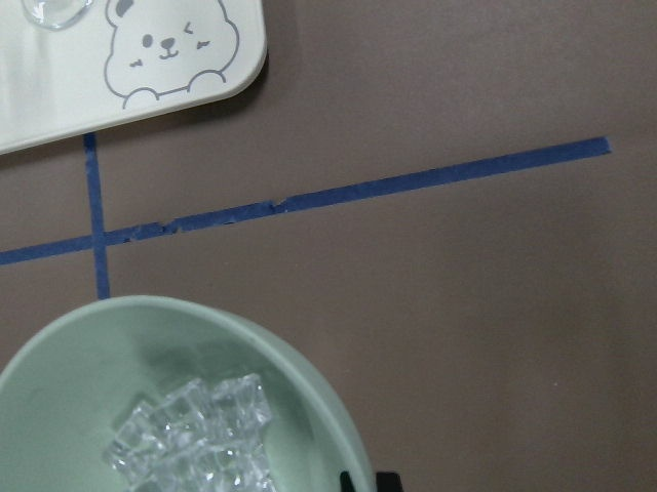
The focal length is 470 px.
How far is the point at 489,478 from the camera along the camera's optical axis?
0.867 ft

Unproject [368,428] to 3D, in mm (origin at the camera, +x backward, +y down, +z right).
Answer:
(-282, 110, 23)

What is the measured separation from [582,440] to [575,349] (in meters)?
0.049

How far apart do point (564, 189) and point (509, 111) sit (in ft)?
0.177

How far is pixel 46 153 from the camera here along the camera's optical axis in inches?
13.71

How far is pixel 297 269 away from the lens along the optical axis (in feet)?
0.979

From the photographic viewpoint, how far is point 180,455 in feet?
0.634

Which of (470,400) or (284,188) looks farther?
(284,188)

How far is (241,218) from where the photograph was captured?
309mm

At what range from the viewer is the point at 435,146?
28.3 centimetres

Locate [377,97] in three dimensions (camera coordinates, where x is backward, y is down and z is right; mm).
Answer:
(-293, -91, 29)

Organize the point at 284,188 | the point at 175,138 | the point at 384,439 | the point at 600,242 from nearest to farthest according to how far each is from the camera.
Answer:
the point at 600,242 < the point at 384,439 < the point at 284,188 < the point at 175,138

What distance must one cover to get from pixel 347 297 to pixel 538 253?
11.2cm

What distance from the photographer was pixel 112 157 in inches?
13.18

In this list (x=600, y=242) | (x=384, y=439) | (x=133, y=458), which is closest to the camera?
(x=133, y=458)

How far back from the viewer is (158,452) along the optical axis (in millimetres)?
194

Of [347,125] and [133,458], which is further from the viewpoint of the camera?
[347,125]

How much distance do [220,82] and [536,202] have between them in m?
0.212

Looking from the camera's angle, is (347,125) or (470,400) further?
(347,125)

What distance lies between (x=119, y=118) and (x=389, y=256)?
0.206 meters

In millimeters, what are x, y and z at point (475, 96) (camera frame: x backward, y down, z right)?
(-279, -87, 86)

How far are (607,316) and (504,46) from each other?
163 mm

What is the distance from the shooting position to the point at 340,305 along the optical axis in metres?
0.291
